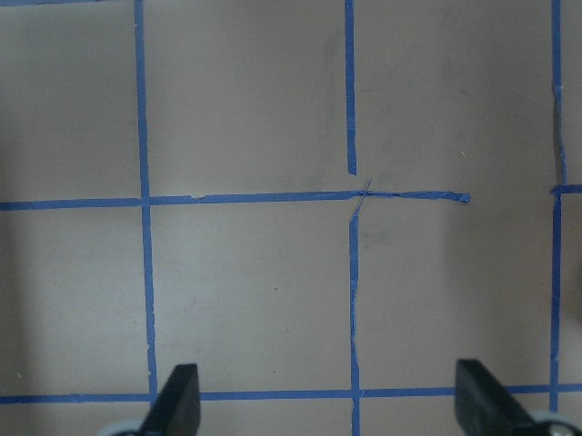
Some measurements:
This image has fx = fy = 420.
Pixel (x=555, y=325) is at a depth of 19.8 inches.
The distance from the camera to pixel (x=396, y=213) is 19.6 inches.
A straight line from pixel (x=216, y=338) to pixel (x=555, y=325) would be 16.0 inches long.
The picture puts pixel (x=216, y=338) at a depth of 20.1 inches.
